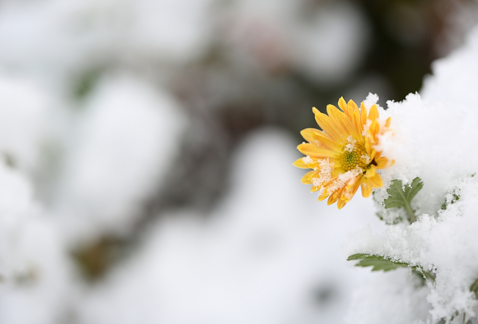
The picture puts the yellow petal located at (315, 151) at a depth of seventeen centimetres.
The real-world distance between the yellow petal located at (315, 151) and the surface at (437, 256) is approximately six centimetres.
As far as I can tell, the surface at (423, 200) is sixteen centimetres from the camera.
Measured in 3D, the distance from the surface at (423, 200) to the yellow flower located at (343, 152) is four centimetres.
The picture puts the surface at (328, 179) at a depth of sixteen centimetres.
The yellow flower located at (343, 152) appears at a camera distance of sixteen centimetres.
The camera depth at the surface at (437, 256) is fourteen centimetres.
